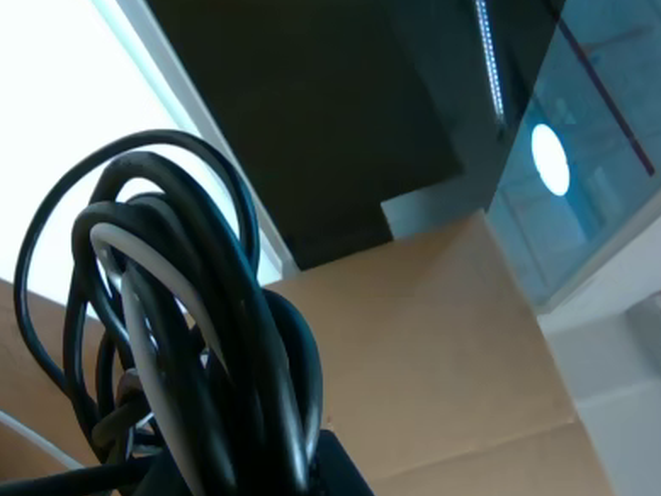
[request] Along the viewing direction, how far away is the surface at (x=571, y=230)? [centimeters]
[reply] Roughly 306.5 centimeters.
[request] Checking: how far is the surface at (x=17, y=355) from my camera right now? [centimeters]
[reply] Roughly 72.7 centimeters.
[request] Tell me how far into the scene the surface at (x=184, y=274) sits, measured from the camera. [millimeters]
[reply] Somewhere near 82 millimeters.
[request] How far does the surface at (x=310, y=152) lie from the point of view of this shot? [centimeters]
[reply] It's about 102.2 centimeters away.
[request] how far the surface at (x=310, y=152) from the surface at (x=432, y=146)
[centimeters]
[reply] roughly 26.6 centimeters
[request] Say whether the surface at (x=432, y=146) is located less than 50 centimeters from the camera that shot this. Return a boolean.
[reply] false
